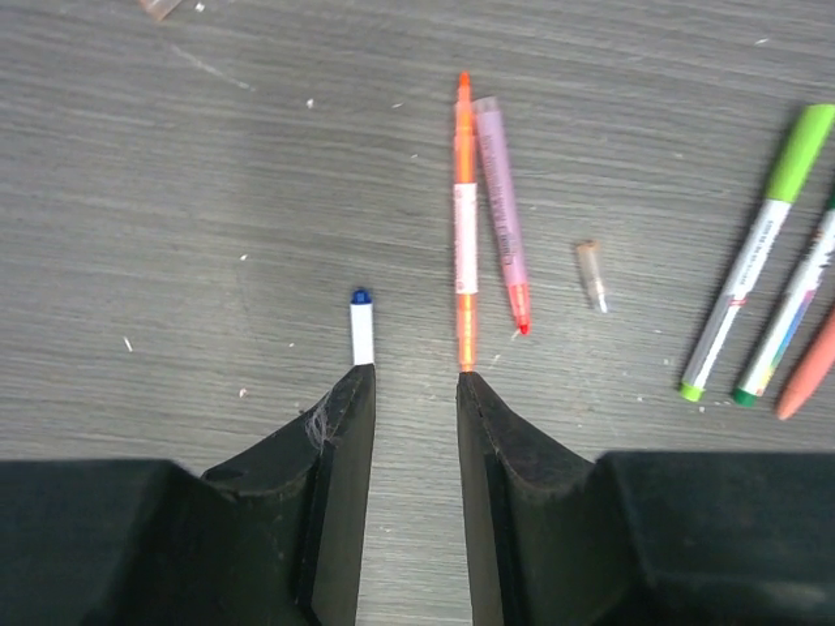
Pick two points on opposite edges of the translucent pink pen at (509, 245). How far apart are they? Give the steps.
Physical size ≈ 10.4 cm
Endpoints: (484, 98), (525, 333)
Size in pixels = sqrt((525 - 484)^2 + (333 - 98)^2) = 239 px
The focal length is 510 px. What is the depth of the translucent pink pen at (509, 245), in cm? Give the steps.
Depth = focal length * physical size / size in pixels = 510 * 10.4 / 239 = 22.2 cm
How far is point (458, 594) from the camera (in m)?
0.28
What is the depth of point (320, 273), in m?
0.23
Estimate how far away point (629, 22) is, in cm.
21.3
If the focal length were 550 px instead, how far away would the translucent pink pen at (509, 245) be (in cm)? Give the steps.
Depth = focal length * physical size / size in pixels = 550 * 10.4 / 239 = 23.9 cm
